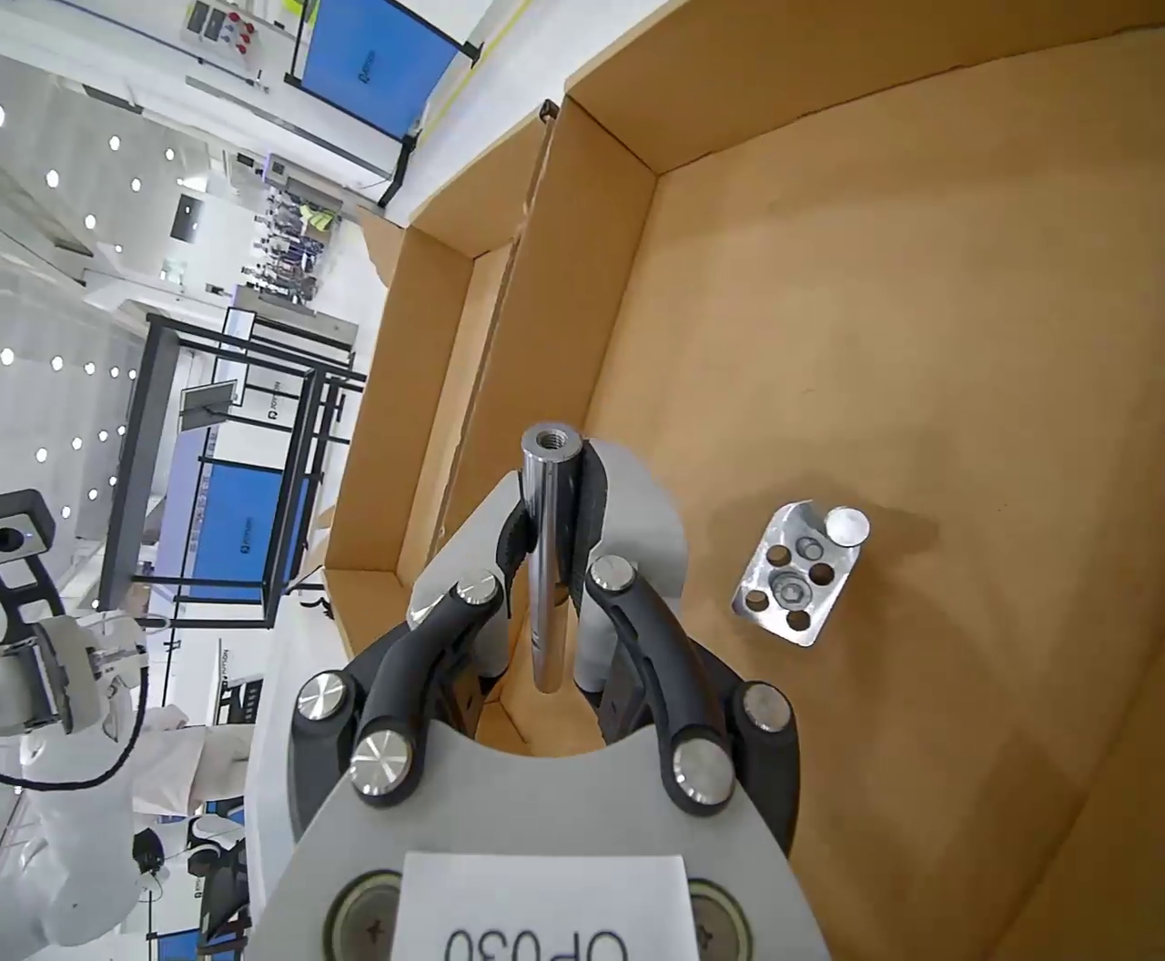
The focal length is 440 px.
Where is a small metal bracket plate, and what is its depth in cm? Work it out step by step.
Location: (801, 571)
Endpoints: (767, 631), (829, 509)
Size in the image = √((829 − 767)² + (631 − 509)²) = 137 px
Real size ≈ 4.2 cm
Distance from the camera = focal length × real size / size in the image = 440 × 4.2 / 137 = 13.5 cm
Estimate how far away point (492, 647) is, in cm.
8.4
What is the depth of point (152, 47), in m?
1.784
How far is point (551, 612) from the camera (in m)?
0.127
